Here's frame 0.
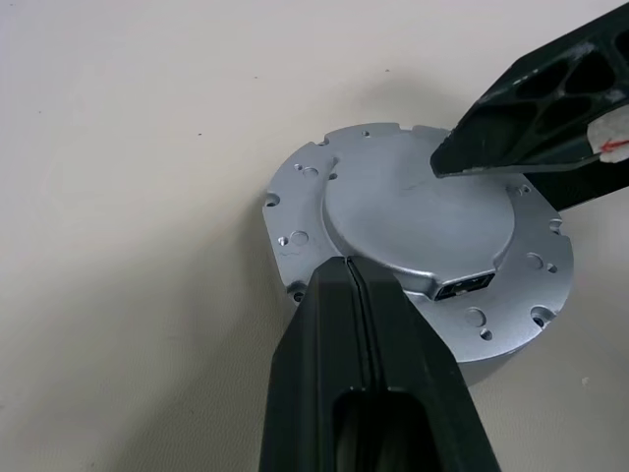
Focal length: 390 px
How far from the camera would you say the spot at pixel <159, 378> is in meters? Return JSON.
{"result_m": 0.112}
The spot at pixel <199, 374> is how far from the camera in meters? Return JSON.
{"result_m": 0.114}
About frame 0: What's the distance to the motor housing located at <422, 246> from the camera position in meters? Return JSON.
{"result_m": 0.104}
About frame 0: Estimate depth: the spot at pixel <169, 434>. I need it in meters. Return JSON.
{"result_m": 0.104}
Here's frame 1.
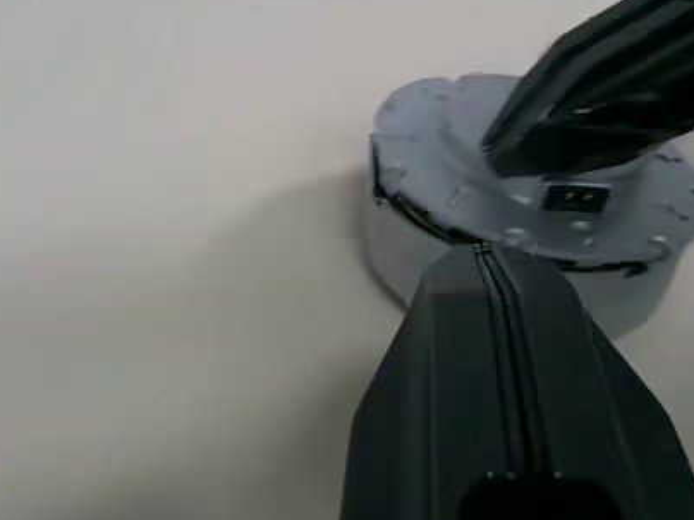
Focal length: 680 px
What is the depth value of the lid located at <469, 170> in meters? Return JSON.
{"result_m": 0.165}
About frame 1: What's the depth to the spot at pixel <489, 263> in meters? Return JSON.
{"result_m": 0.085}
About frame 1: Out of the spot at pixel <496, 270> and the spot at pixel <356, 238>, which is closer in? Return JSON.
{"result": "spot at pixel <496, 270>"}
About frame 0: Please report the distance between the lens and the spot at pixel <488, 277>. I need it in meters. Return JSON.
{"result_m": 0.102}
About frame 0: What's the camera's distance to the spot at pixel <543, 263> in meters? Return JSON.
{"result_m": 0.108}
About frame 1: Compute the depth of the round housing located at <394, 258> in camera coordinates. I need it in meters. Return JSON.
{"result_m": 0.173}
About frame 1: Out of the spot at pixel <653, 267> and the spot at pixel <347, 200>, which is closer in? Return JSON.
{"result": "spot at pixel <653, 267>"}
